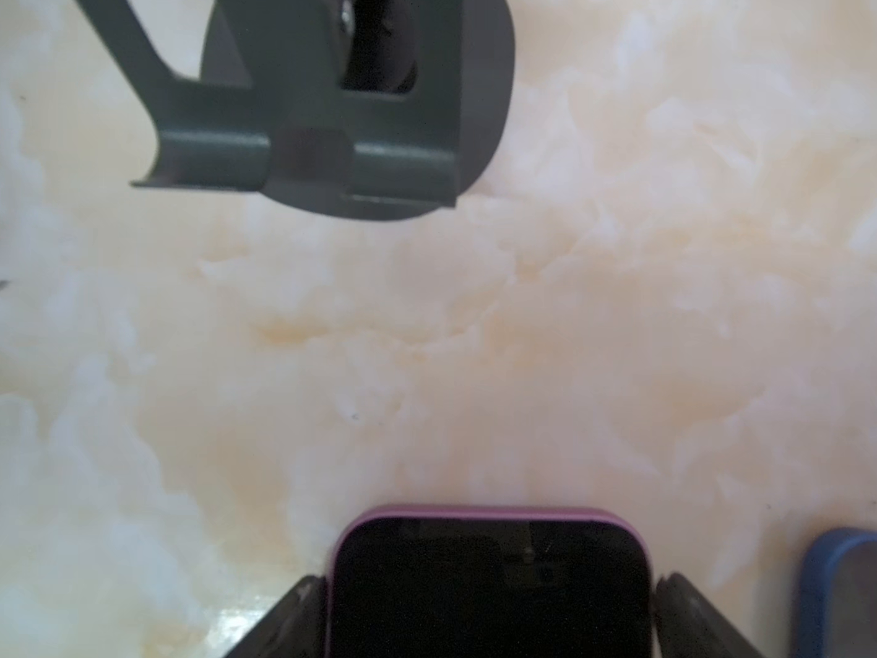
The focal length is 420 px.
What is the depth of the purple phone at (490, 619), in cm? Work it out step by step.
Physical size ≈ 7.2 cm
Opposite edges: (329, 619), (650, 619)
Size in the image = 650 - 329 = 321 px
Distance from the camera = focal length · physical size / size in the image = 420 · 7.2 / 321 = 9.4 cm
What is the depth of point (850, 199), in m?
0.117
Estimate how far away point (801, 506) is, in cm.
10.7
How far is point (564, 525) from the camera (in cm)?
9.7
